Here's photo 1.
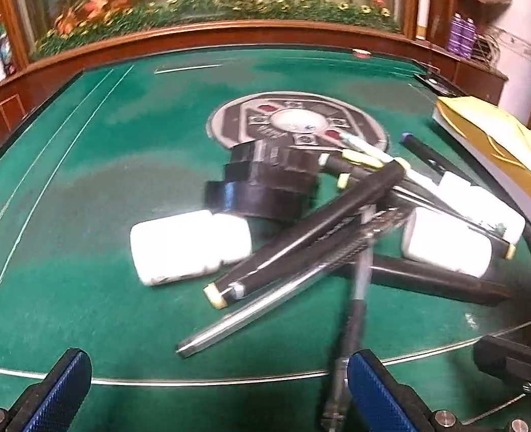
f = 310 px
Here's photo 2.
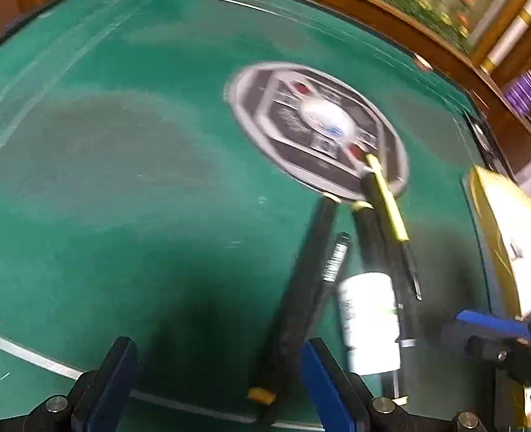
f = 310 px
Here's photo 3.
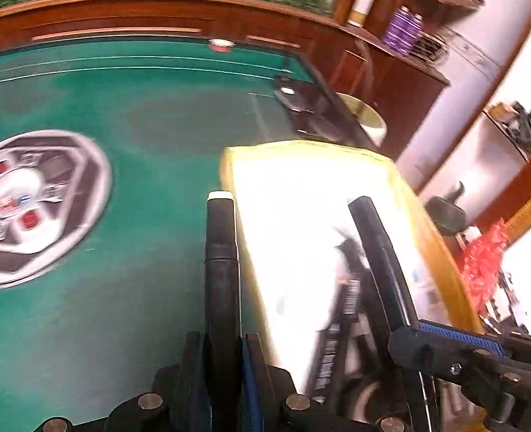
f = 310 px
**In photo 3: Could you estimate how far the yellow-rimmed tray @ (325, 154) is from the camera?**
11.8 inches.

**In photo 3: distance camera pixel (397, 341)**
5.0 inches.

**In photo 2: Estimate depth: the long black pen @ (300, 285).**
7.0 inches.

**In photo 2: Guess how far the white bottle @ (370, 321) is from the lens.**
6.2 inches.

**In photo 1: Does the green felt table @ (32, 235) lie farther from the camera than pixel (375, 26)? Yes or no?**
No.

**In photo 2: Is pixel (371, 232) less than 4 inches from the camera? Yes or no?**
No.

